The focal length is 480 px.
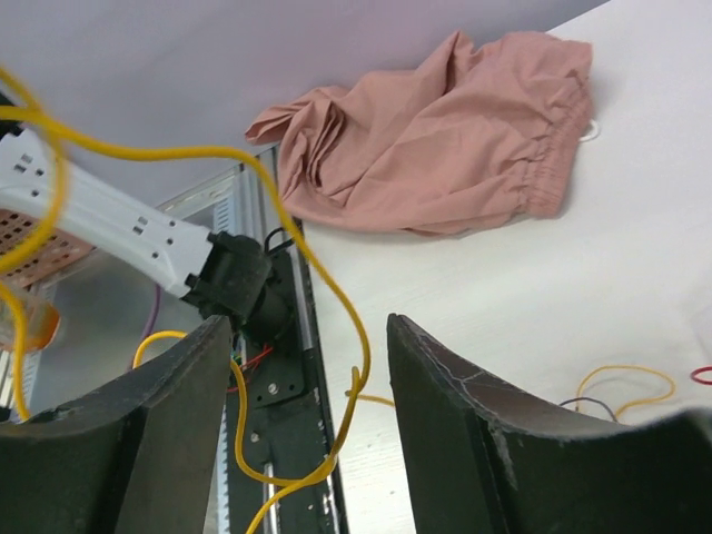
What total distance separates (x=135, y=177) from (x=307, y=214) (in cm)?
33.8

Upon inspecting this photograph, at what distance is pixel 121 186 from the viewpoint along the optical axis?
0.755m

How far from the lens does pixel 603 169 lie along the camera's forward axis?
1.678 ft

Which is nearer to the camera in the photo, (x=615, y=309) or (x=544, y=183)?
(x=615, y=309)

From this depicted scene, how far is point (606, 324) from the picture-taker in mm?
434

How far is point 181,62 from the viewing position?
0.615 meters

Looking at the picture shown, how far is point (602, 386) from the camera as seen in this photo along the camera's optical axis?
40.9cm

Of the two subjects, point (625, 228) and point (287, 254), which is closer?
point (625, 228)

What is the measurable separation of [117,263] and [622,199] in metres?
0.709

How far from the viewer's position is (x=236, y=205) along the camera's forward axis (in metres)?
0.714

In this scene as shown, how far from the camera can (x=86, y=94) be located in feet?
2.027

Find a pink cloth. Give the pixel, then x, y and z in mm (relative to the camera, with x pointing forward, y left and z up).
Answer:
[444, 134], at (532, -94, 144)

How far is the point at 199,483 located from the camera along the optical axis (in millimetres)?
103

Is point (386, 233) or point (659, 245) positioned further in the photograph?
point (386, 233)

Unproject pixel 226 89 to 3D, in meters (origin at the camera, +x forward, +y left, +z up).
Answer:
(0.658, 0.182, 0.249)

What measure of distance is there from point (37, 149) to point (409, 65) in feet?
1.619

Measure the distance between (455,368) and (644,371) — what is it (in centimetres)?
37.4

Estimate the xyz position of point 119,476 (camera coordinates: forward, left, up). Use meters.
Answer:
(0.060, 0.031, -0.028)
